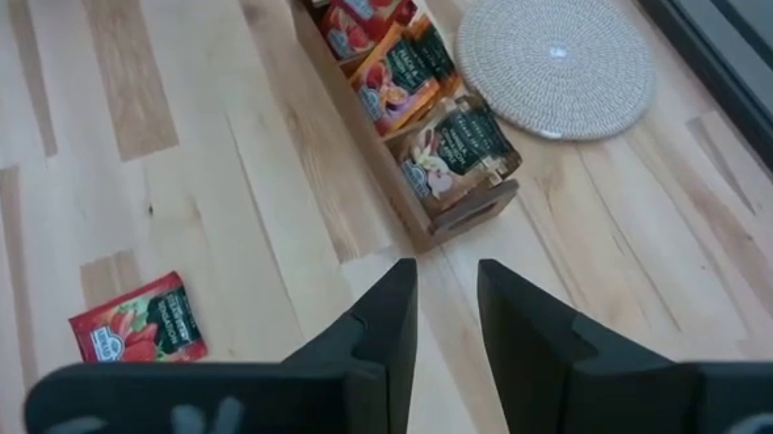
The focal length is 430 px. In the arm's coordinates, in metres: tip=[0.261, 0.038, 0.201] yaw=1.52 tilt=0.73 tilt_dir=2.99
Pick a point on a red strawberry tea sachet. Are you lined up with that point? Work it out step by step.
Red strawberry tea sachet: pixel (138, 329)
Spot straight below the gripper: (393, 331)
Error right in the image ≈ -0.179 m
Error up in the image ≈ -0.003 m
Image right, in the arm's axes = (cos(yaw), sin(yaw)) = (cos(1.52), sin(1.52)) = (0.051, 0.999)
Image up, in the arm's axes = (-sin(yaw), cos(yaw)) = (-0.999, 0.051)
Move = error right × image right + error up × image up = -0.179 × (0.051, 0.999) + (-0.003) × (-0.999, 0.051) = (-0.006, -0.179) m
New position = tip + move = (0.261, 0.038) + (-0.006, -0.179) = (0.255, -0.141) m
Length of the move = √((-0.006)² + (-0.179)²) = 0.179 m
Lined up (within 0.02 m)? 0.179 ≥ 0.02, so no
